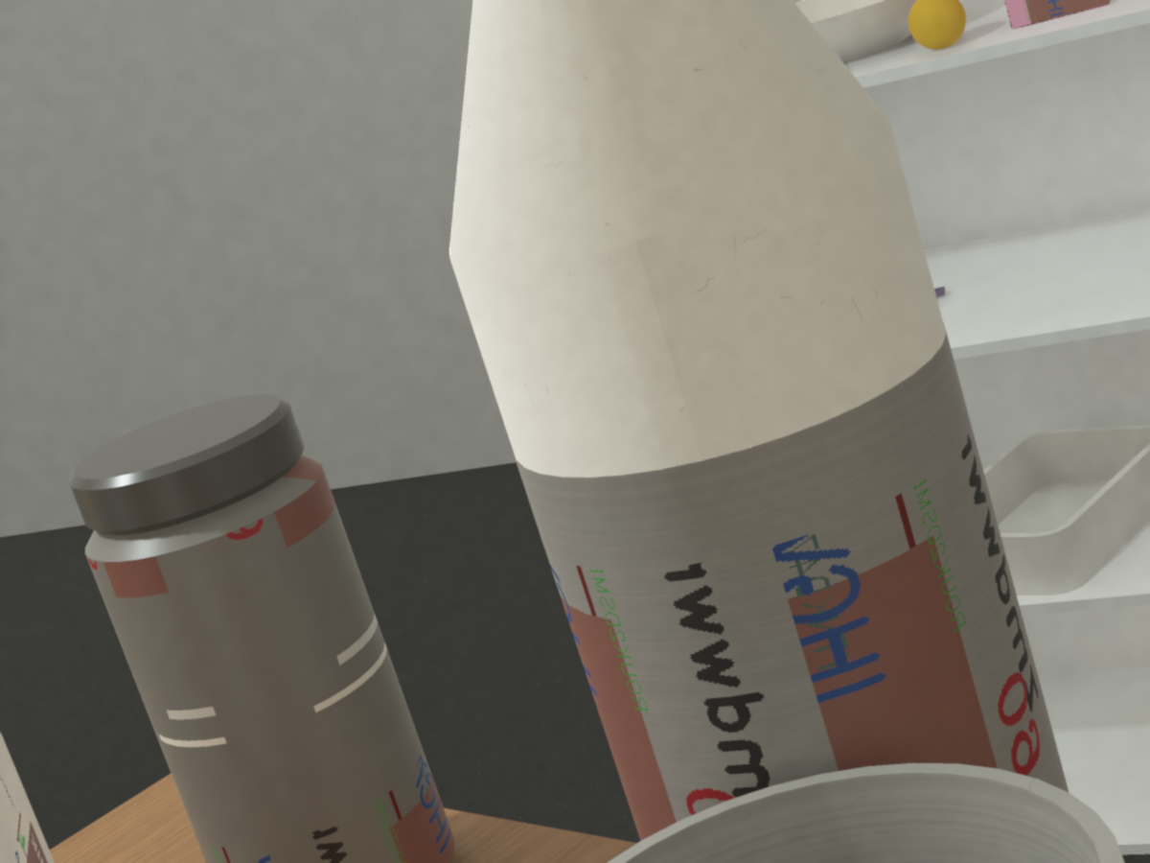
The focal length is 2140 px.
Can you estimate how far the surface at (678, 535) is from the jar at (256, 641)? 20.9 cm.
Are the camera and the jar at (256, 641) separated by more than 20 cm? Yes.
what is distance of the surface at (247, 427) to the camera 52.0 cm.
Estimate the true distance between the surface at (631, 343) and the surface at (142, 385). 318.5 cm.
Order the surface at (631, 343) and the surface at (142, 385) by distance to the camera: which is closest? The surface at (631, 343).
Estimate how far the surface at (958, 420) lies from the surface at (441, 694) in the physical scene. 205.7 cm.
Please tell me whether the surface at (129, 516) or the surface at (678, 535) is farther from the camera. The surface at (129, 516).
